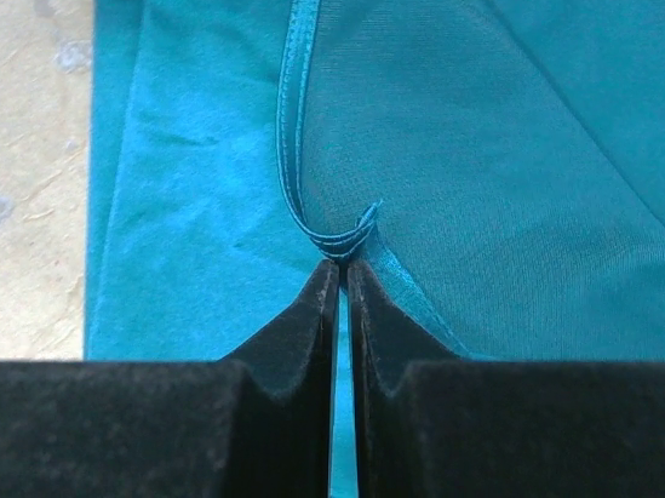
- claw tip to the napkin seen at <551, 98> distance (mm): 90
